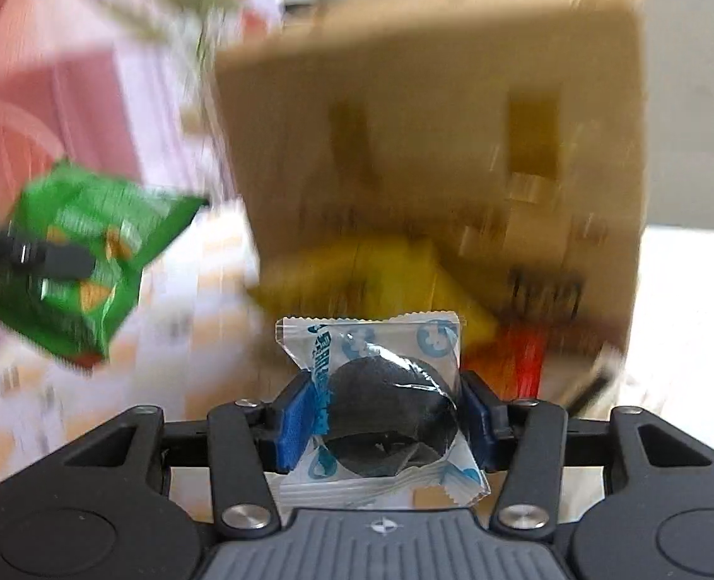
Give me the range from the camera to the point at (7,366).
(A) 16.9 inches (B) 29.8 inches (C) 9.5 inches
(A)
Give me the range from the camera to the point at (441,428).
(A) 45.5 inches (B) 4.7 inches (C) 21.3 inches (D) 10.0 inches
(B)
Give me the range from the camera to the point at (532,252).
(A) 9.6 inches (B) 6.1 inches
(A)
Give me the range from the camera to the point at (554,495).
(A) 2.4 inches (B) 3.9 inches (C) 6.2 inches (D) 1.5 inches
(A)
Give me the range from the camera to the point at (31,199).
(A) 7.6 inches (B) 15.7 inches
(A)
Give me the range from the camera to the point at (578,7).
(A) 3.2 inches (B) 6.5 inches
(B)
